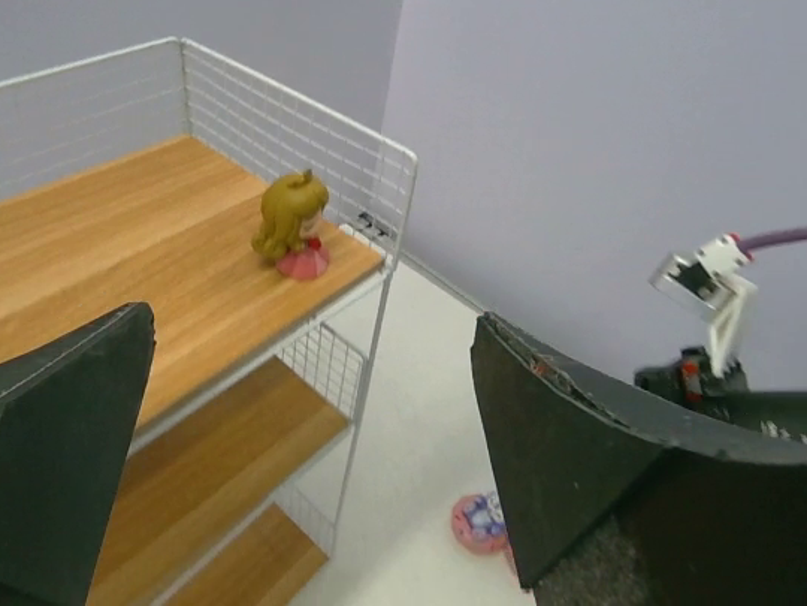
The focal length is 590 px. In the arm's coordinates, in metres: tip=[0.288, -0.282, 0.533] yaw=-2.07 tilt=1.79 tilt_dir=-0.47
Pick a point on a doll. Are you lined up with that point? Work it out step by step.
Doll: at (295, 201)
Spot straight below the gripper: (286, 524)
Error right in the image: about -0.009 m
Error up in the image: about 0.138 m
Image right, in the arm's axes = (cos(yaw), sin(yaw)) = (cos(-2.07), sin(-2.07)) = (-0.479, -0.878)
Image up, in the arm's axes = (-sin(yaw), cos(yaw)) = (0.878, -0.479)
Move = error right * image right + error up * image up = -0.009 * (-0.479, -0.878) + 0.138 * (0.878, -0.479) = (0.125, -0.058) m
New position = tip + move = (0.288, -0.282) + (0.125, -0.058) = (0.413, -0.340) m
Distance to move = sqrt(0.125^2 + (-0.058)^2) = 0.138 m
Lined up (within 0.02 m)? 0.138 >= 0.02, so no
